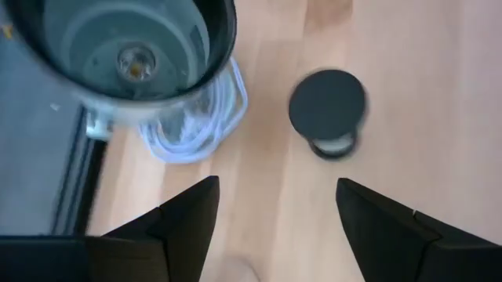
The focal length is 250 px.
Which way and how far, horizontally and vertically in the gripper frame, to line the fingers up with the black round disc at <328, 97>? Right: 3.4 centimeters, up: 3.0 centimeters.
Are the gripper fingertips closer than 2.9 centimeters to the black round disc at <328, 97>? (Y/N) N.
